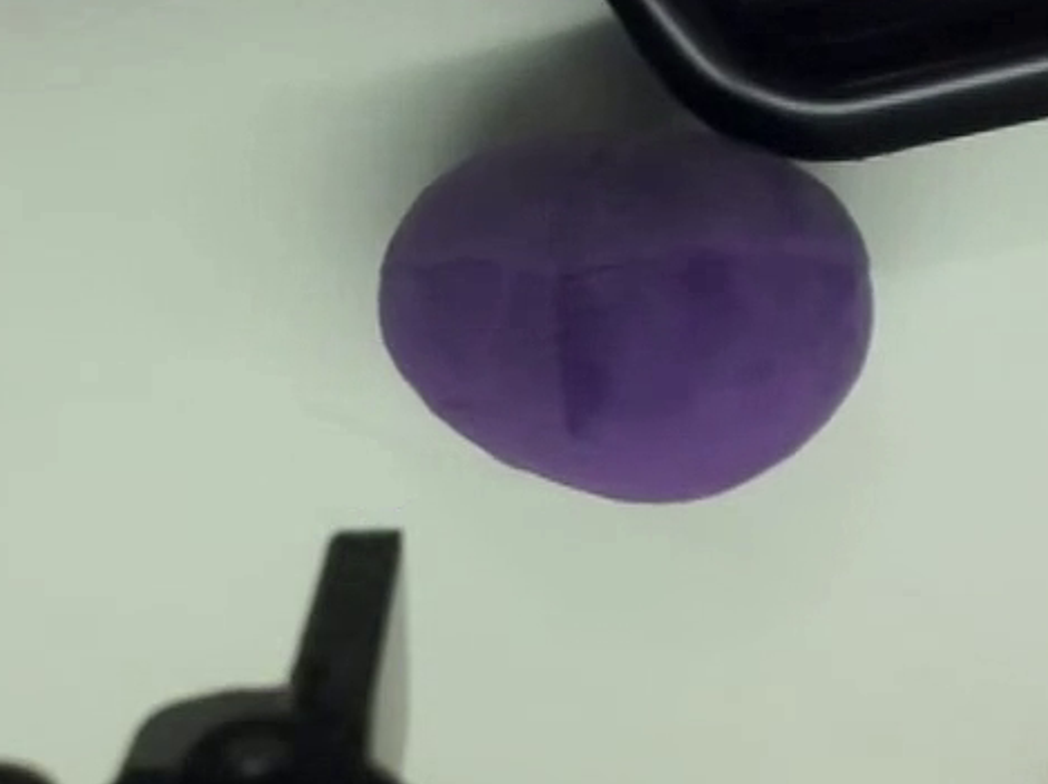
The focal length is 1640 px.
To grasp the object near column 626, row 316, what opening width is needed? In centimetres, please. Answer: 8.2
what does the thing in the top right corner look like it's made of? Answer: It looks like smooth, glossy plastic or coated metal.
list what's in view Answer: purple rounded object, glossy black rounded-corner object, black gripper finger, pale surface
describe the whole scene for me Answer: A rounded purple object sits on a plain, pale surface, with a shadow to its upper left. A shiny black object with a rounded corner comes in from the top right and overlaps its edge. Part of a black gripper shows at the bottom left, not touching the purple object.
